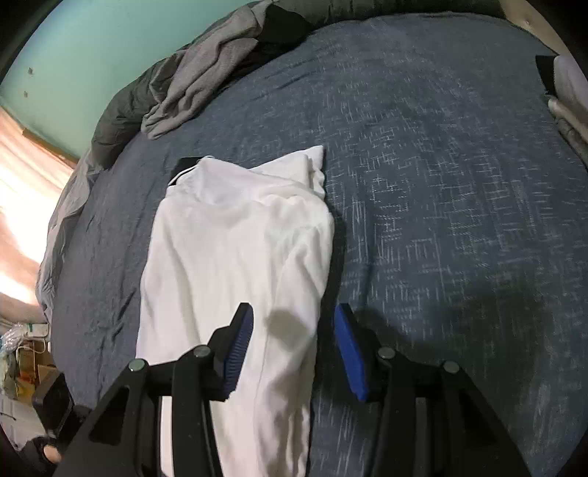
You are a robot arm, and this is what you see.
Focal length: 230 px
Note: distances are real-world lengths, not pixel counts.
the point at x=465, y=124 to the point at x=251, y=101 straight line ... 33.6cm.
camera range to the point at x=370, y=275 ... 14.1cm.
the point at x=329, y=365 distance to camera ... 13.0cm.
